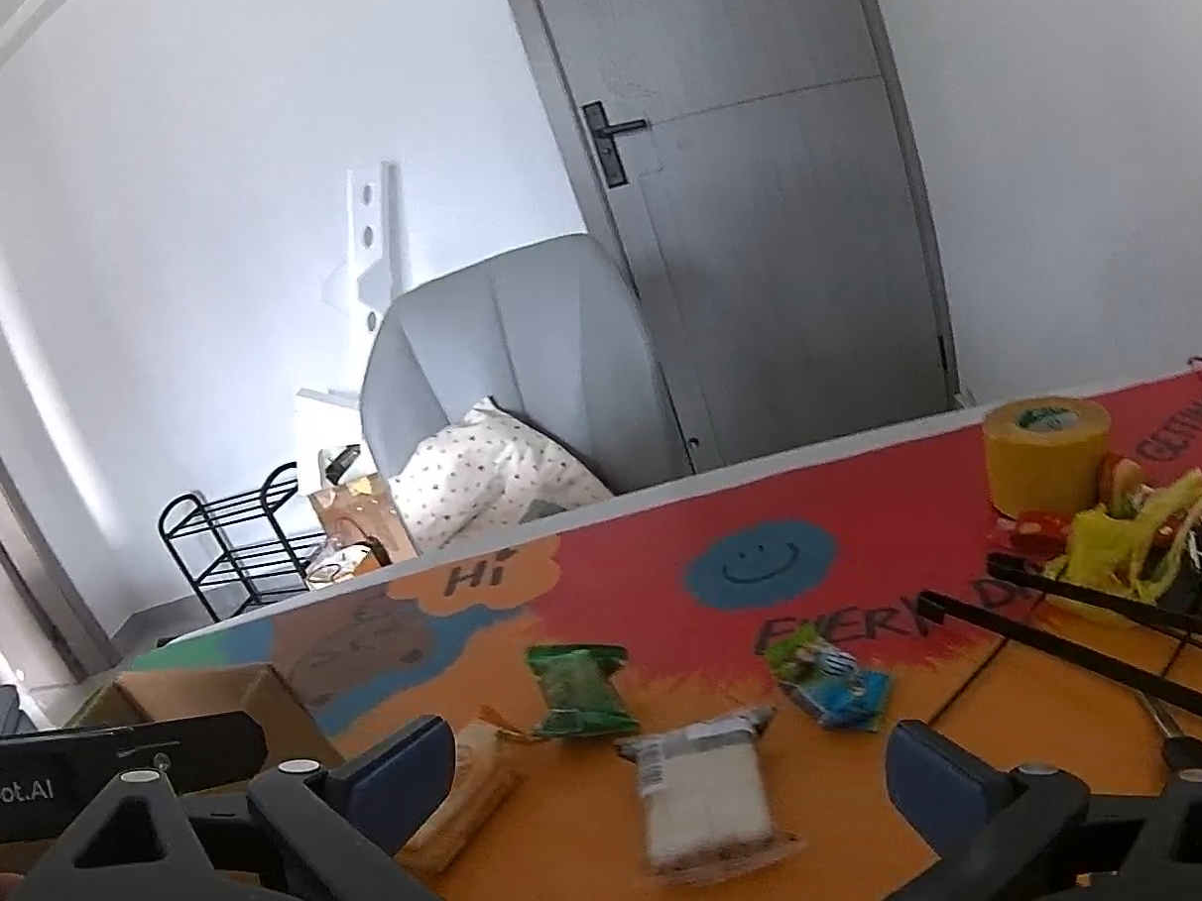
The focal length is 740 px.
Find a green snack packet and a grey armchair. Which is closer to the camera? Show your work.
Green snack packet: at (573, 674), depth: about 36.0 cm
Grey armchair: at (540, 330), depth: about 106.7 cm
Comparison: 36.0 < 106.7
Answer: green snack packet
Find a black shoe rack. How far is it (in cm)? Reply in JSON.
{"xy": [265, 567], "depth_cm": 234.2}
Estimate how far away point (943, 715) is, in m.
0.307
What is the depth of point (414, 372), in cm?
107.8
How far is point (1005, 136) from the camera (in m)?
1.083
